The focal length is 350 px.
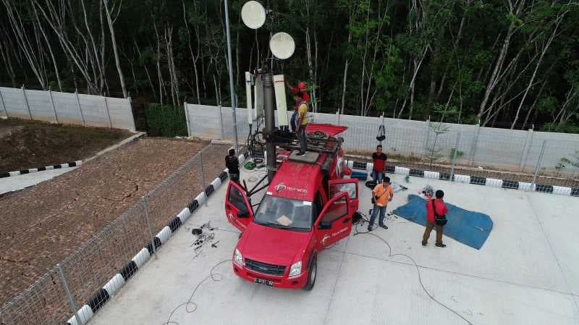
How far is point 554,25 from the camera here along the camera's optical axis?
1551cm

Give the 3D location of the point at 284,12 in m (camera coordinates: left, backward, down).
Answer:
(0.26, -19.22, -8.18)

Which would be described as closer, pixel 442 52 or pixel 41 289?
pixel 41 289

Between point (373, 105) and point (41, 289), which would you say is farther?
point (373, 105)

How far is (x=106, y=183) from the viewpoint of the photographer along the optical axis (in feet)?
43.9

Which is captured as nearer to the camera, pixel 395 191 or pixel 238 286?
pixel 238 286

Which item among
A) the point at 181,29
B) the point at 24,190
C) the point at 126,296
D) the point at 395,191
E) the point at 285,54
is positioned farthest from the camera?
the point at 181,29

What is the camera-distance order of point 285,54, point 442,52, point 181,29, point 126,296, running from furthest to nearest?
point 181,29, point 442,52, point 285,54, point 126,296

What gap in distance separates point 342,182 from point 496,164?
961 centimetres

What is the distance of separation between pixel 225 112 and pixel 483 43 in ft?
42.1

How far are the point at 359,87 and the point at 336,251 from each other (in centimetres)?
1278

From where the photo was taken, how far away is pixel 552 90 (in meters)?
17.1

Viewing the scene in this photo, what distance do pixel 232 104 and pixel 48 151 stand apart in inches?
386

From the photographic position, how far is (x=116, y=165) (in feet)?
49.9

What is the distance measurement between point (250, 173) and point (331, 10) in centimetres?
1035

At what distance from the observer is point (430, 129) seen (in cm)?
1462

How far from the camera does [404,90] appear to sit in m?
17.7

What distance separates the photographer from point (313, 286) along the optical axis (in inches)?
282

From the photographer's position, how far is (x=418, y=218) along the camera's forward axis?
9.47 m

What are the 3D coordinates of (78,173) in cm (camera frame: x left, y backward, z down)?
(868, -1448, 45)

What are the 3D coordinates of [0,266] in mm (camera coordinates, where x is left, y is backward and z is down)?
(7123, -8672, 2550)

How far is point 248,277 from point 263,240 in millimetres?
739

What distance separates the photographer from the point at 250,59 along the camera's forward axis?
72.3 feet
